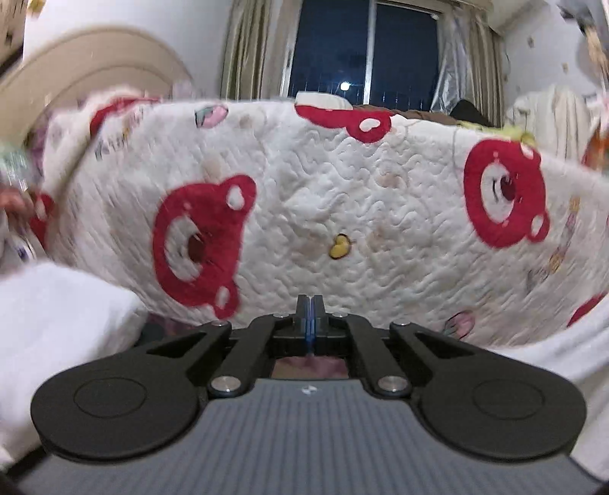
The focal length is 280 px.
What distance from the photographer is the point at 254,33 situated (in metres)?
1.88

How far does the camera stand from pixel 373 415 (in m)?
0.05

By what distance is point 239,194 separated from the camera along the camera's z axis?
1.476ft

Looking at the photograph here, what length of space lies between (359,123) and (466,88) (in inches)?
79.71

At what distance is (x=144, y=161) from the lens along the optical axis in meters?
0.47

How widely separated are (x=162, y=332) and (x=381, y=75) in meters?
2.33

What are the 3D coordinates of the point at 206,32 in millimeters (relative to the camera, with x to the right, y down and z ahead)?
(-704, -1440, 1547)

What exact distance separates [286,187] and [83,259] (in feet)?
1.44

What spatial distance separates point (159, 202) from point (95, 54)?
2.638 ft

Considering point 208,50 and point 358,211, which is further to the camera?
point 208,50

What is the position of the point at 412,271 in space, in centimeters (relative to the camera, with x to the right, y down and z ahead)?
(17.5, 5.8, 45.4)

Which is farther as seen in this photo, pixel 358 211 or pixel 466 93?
pixel 466 93

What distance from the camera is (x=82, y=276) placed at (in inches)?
9.70

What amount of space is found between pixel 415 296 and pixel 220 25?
7.514ft

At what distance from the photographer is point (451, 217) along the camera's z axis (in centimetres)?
44.3

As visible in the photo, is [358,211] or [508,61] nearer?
[358,211]

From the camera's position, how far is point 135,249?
1.565 feet

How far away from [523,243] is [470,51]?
219.0 cm

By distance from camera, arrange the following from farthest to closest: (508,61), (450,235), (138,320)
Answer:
(508,61), (450,235), (138,320)

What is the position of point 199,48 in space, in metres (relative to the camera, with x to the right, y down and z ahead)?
(-0.717, -1.261, 1.515)

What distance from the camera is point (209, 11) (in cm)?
148.5

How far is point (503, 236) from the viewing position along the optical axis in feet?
1.44

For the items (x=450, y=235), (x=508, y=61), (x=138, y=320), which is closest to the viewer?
(x=138, y=320)
